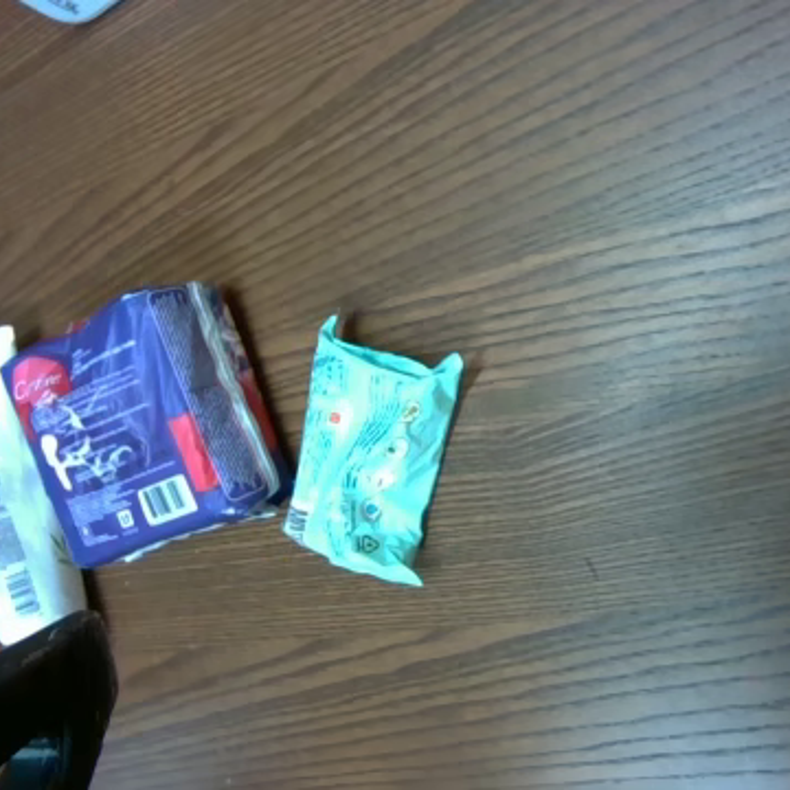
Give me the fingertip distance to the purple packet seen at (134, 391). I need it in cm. 29.2 cm
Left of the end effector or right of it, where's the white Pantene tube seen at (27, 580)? left
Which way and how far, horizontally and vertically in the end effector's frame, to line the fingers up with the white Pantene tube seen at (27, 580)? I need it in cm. 25.3 cm left; 20.4 cm down
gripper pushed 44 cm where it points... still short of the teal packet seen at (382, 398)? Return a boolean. false
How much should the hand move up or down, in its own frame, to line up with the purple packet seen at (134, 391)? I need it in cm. 7.0 cm down
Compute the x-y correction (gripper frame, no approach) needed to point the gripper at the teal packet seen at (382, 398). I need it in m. 0.033 m left; 0.067 m down
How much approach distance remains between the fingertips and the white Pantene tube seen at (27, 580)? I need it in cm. 26.1 cm
